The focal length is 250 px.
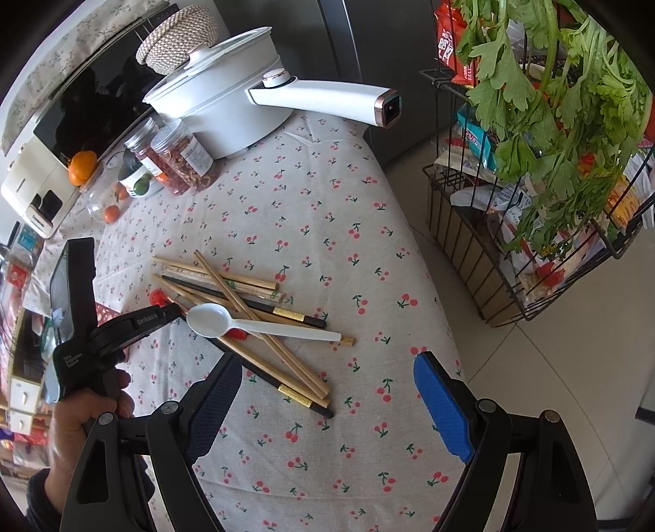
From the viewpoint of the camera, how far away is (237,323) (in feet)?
0.754

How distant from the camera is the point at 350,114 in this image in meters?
0.208

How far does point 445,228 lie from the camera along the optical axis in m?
0.429

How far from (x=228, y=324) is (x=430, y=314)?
18.9 cm

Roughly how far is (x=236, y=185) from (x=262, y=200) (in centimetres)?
7.0

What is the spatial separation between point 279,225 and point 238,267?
67mm

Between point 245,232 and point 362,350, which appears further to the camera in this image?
point 245,232

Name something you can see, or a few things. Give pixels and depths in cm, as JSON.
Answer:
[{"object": "white pot", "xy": [221, 102], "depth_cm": 25.3}, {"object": "white spoon", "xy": [262, 326], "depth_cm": 22.2}]

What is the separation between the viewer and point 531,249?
21.6 cm

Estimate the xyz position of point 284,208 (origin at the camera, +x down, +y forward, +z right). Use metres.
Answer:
(-0.095, 0.285, -0.053)

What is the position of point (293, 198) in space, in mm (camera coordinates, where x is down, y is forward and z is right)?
(-108, 289, -44)

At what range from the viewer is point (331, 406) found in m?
0.191

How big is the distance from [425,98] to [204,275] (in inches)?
26.69

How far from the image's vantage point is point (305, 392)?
0.198 m

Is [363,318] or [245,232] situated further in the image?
[245,232]

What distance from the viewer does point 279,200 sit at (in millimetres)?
292

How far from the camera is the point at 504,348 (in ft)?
1.448
